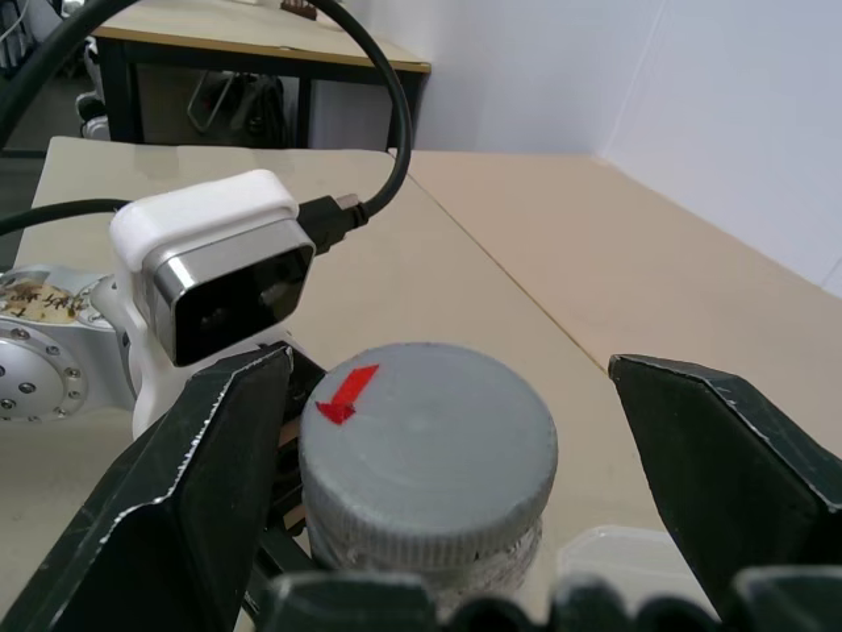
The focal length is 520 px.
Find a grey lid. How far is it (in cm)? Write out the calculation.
Pixel: (437, 474)
Opposite edges: (301, 455), (557, 455)
Size in the image = 557 - 301 = 256 px
Physical size: about 4.3 cm
Distance = focal length * physical size / size in the image = 520 * 4.3 / 256 = 8.7 cm
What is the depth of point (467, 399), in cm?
9.2
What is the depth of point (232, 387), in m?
0.073
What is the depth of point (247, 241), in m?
0.126
